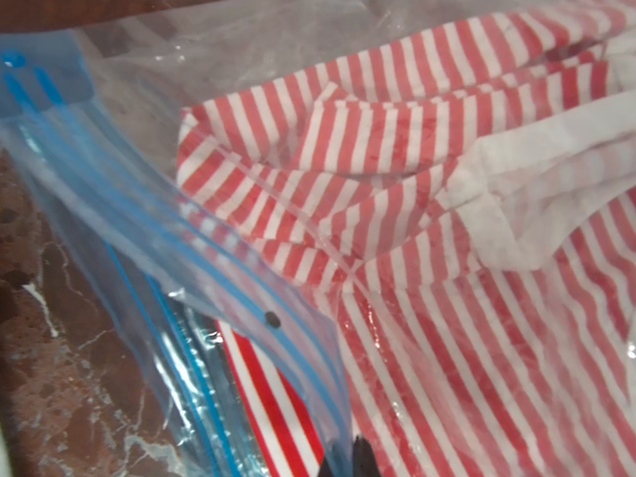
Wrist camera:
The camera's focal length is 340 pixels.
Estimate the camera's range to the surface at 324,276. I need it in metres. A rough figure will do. Somewhere near 0.15 metres.
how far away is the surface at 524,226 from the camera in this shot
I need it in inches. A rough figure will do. Somewhere near 6 inches.
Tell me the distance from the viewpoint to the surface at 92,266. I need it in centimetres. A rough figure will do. Around 17 centimetres.
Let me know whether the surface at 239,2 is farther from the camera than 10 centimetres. yes
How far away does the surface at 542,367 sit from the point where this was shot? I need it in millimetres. Somewhere near 137 millimetres.
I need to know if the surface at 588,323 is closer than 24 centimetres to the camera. yes
